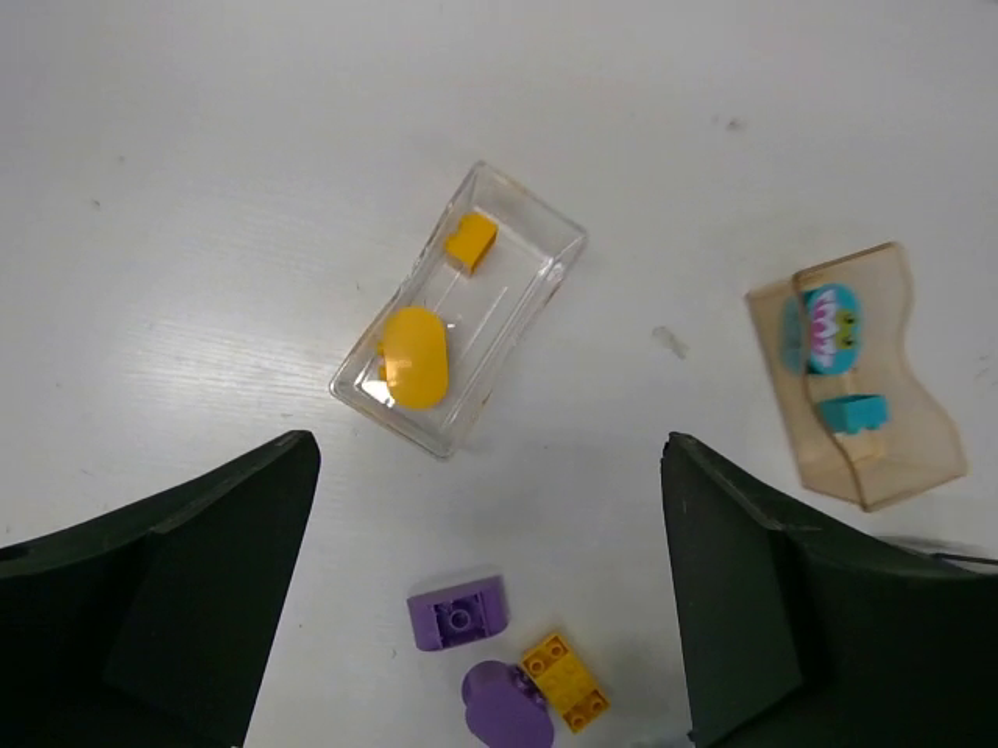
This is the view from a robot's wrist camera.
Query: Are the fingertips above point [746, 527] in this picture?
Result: yes
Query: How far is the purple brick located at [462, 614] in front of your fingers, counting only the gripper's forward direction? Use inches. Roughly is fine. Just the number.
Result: 2
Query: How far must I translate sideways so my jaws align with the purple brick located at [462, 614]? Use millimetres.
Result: 18 left
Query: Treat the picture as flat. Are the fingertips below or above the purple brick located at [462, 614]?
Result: above
